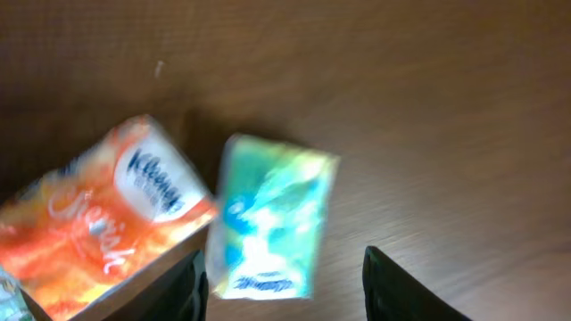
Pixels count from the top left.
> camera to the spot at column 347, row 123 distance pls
Somewhere near 18.1 centimeters.
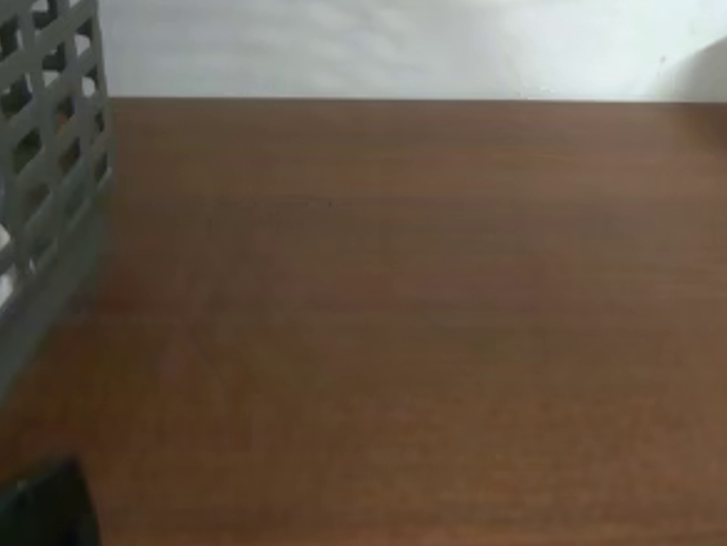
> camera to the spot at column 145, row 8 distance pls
Somewhere near 61.3 centimeters.
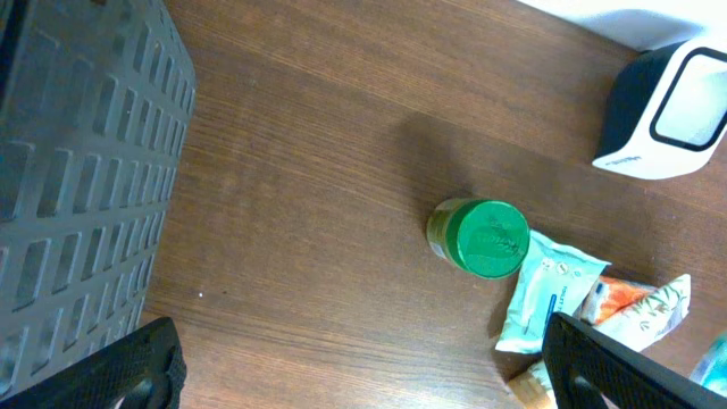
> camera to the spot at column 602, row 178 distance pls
Somewhere near 41.6 centimeters.
